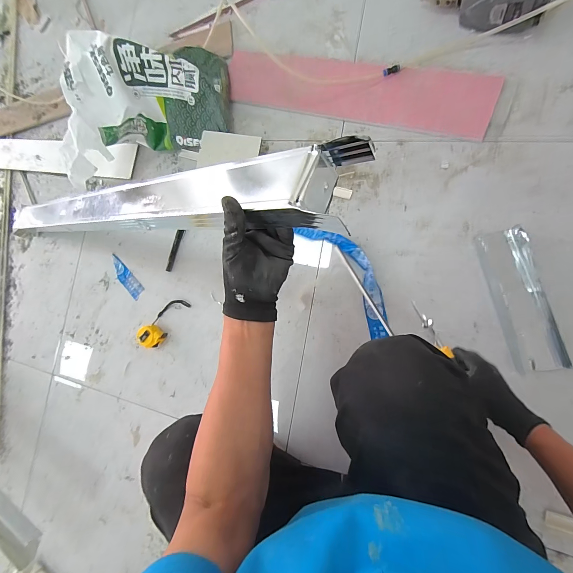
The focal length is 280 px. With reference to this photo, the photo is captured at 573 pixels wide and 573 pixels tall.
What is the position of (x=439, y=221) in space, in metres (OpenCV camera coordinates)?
(0.339, -0.144, 0.615)

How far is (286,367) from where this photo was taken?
2.239 ft

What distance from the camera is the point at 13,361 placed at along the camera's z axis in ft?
2.949

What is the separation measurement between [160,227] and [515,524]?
2.864 ft

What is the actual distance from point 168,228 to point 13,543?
773 mm

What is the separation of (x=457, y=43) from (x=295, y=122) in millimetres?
384

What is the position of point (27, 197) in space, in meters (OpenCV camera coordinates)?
(-0.865, -0.298, 0.926)

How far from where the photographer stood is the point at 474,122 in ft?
1.982

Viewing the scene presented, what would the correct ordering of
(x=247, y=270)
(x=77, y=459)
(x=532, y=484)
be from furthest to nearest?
(x=77, y=459) > (x=532, y=484) > (x=247, y=270)

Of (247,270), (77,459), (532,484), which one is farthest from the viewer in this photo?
(77,459)

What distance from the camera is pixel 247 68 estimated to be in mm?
744

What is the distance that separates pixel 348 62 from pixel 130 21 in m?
0.700

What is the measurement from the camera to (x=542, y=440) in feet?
1.157

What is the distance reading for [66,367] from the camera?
0.862 meters

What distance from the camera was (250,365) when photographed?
317mm

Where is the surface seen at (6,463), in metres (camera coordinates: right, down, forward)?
(-0.862, 0.543, 0.852)

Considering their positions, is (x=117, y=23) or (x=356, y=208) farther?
(x=117, y=23)

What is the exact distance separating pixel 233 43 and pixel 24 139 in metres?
0.761

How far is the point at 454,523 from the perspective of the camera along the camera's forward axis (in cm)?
21.8

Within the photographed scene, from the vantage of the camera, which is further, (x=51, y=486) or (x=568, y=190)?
(x=51, y=486)

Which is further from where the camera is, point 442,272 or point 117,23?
point 117,23

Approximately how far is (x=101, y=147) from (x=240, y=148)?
32.9 centimetres

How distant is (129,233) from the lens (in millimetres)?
829
